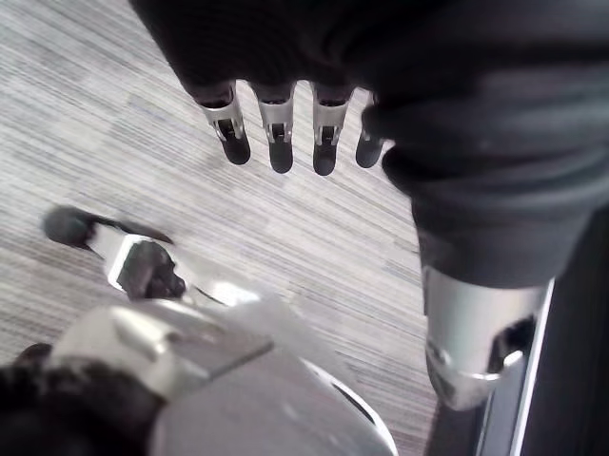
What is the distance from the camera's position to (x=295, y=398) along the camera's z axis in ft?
0.428

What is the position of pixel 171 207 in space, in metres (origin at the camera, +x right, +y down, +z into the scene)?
(-0.270, -0.055, 0.552)

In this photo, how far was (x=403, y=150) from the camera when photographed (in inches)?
2.63

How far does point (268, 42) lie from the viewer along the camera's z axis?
69 mm

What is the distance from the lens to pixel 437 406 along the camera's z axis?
2.181ft

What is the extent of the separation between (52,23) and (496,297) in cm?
79.9

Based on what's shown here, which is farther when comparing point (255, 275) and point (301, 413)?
point (255, 275)

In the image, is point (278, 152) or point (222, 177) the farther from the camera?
point (222, 177)

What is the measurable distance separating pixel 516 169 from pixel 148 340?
0.138m

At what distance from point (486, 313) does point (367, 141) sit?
3.92 inches

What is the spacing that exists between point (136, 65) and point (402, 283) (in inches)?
28.25

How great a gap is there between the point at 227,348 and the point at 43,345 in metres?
0.527

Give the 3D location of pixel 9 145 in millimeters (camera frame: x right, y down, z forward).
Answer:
(-514, -153, 482)

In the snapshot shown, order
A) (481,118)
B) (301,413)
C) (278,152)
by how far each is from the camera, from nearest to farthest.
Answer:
(481,118), (301,413), (278,152)

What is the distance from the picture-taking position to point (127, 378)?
10.4cm

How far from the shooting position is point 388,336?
65.3 centimetres

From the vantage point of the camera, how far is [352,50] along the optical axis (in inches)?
2.33

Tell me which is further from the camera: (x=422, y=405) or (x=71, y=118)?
(x=422, y=405)

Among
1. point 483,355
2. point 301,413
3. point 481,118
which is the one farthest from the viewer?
point 301,413

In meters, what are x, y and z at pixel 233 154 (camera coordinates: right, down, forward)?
(-0.044, -0.046, 0.161)

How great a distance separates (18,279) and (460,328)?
0.652 m

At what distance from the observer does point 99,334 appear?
0.123 metres

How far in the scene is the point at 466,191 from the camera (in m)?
0.062
